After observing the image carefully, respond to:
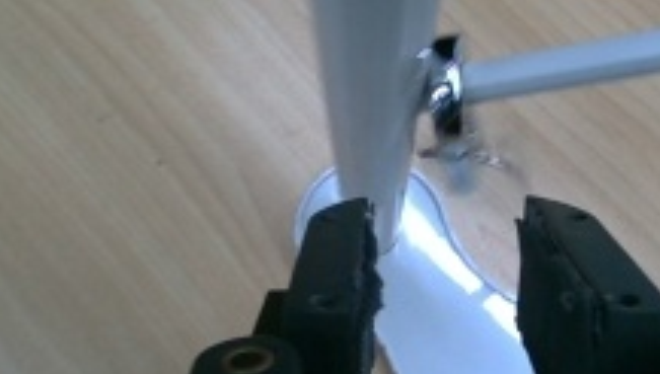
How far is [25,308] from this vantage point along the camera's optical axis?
10.47 inches

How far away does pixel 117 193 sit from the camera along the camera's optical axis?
27.6 centimetres

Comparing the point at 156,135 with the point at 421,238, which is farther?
the point at 156,135

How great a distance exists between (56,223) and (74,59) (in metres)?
0.072

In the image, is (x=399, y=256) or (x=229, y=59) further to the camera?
(x=229, y=59)

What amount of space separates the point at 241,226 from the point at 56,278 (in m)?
0.075

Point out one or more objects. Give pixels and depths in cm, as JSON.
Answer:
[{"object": "thin upright pole", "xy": [381, 1], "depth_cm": 9.8}, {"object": "short white peg", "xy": [585, 62], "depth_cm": 11.2}]

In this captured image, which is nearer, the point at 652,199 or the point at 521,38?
the point at 652,199

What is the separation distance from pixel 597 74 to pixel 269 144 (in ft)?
0.587

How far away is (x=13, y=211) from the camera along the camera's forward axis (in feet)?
0.910

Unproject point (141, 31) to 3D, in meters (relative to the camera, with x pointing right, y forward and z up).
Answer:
(-0.080, 0.296, 0.066)

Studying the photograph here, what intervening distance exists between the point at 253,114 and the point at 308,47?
0.038 meters

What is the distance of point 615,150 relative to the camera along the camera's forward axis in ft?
0.865

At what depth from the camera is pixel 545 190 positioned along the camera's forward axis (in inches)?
10.31

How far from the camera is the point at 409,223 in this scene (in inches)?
9.92

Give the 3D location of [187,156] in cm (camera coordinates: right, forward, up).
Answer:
(-5.8, 27.8, 1.2)

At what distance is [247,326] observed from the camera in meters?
0.256

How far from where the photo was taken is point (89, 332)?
26.1 cm
